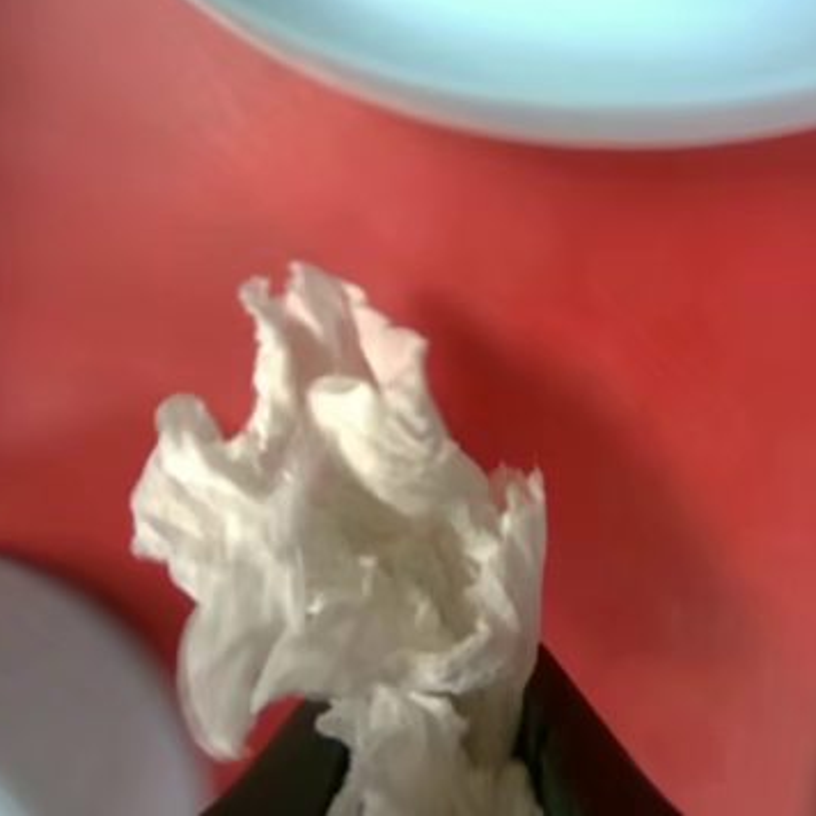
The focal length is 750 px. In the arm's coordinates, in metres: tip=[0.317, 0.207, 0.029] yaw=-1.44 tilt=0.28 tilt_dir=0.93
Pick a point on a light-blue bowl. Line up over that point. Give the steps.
Light-blue bowl: pixel (546, 67)
Going straight down, the gripper lands at: (443, 673)
Error right in the image ~ 0.008 m
Error up in the image ~ 0.077 m
Image right, in the arm's axes = (cos(yaw), sin(yaw)) = (cos(-1.44), sin(-1.44)) = (0.130, -0.991)
Image up, in the arm's axes = (-sin(yaw), cos(yaw)) = (0.991, 0.130)
Move = error right * image right + error up * image up = 0.008 * (0.130, -0.991) + 0.077 * (0.991, 0.130) = (0.077, 0.002) m
New position = tip + move = (0.317, 0.207) + (0.077, 0.002) = (0.394, 0.209) m
Distance to move = sqrt(0.077**2 + 0.002**2) = 0.077 m
Lined up to begin with (within 0.02 m)? 0.077 >= 0.02, so no
